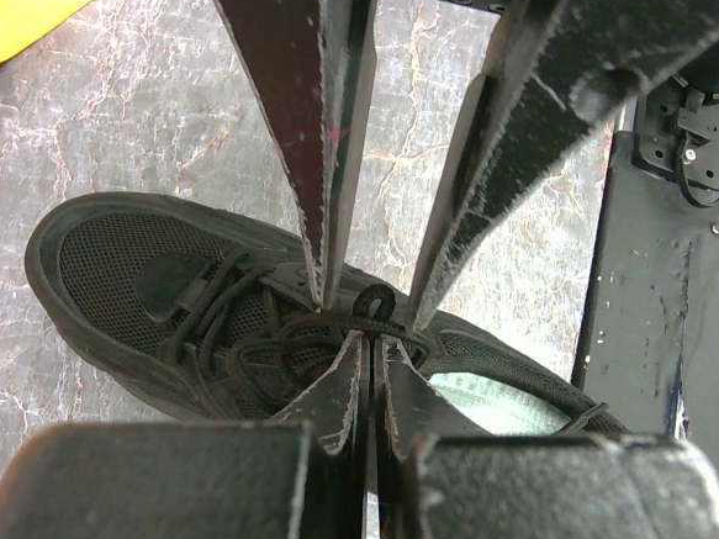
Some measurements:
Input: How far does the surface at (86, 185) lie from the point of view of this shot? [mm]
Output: 270 mm
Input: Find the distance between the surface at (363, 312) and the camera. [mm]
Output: 167 mm
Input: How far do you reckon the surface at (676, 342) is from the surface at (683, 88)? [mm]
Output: 188 mm
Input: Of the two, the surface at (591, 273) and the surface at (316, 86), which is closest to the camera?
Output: The surface at (316, 86)
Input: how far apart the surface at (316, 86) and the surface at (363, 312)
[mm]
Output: 101 mm
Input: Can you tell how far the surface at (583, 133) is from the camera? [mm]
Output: 72 mm
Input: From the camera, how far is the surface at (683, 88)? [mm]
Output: 341 mm
